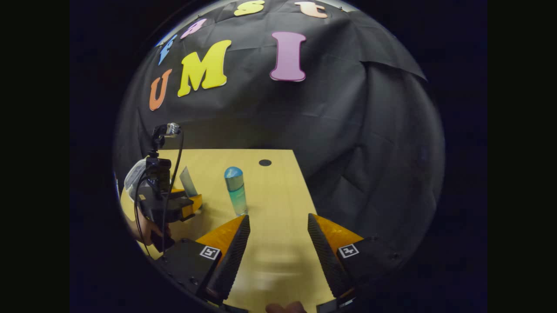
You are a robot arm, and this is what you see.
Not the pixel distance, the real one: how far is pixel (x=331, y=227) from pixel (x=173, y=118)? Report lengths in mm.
909 mm

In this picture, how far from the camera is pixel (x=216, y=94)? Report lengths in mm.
585 mm

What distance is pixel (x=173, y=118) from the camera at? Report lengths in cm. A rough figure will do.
62 cm

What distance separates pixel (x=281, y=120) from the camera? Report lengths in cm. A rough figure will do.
68 cm

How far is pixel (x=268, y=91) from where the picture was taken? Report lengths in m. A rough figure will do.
0.60 m

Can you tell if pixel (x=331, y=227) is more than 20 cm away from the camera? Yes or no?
No

